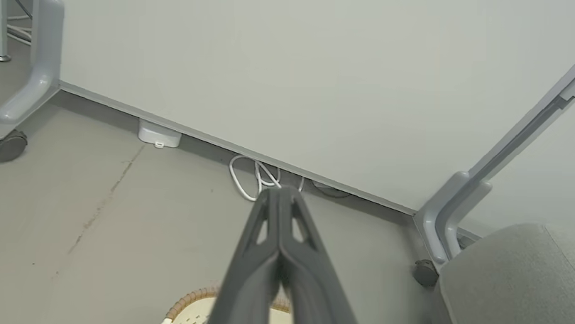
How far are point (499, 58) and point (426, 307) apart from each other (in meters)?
0.57

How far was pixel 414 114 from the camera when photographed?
0.76 meters

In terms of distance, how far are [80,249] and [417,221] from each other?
80.2cm

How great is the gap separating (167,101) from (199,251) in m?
0.33

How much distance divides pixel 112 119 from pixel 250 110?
1.092 ft

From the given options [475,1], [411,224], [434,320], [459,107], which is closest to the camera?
[475,1]

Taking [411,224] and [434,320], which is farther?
[411,224]

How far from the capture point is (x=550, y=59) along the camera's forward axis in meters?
0.69

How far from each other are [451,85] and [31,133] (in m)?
0.86

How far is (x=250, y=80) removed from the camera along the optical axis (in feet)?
2.35

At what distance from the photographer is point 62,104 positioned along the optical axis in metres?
0.77

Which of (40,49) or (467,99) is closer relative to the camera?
(40,49)

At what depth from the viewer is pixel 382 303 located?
2.446 ft

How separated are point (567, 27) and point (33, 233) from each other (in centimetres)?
101.7

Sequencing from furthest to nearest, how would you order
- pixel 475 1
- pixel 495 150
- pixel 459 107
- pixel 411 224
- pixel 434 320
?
pixel 411 224 > pixel 495 150 > pixel 459 107 > pixel 434 320 > pixel 475 1

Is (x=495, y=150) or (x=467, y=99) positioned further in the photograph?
(x=495, y=150)

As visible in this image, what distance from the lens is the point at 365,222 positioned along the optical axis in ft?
3.09

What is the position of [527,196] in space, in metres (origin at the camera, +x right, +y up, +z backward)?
(0.644, -0.093, -0.909)

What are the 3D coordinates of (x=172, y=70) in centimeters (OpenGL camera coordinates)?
(-23.1, 18.3, -70.1)

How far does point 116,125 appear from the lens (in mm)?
798

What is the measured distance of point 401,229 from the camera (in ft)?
3.24

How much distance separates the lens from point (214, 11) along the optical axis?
0.63m

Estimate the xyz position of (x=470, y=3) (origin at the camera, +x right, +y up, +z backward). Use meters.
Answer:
(0.333, 0.288, -0.627)
